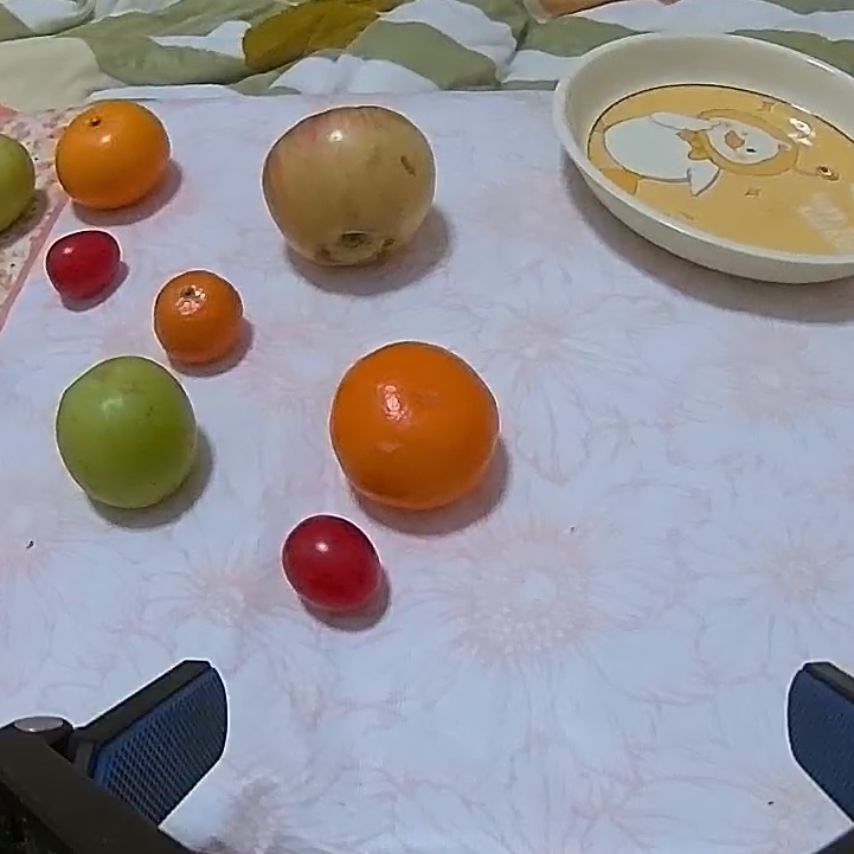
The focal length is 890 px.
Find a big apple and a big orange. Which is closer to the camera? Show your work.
Big apple: at (350, 183), depth ≈ 33.6 cm
Big orange: at (413, 427), depth ≈ 28.8 cm
Comparison: 28.8 < 33.6
Closer: big orange
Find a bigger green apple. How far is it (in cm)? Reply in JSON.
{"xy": [126, 432], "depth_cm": 28.5}
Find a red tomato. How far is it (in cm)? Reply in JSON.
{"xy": [83, 263], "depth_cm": 35.9}
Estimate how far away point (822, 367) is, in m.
0.362
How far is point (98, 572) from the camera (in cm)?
29.4
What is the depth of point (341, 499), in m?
0.317
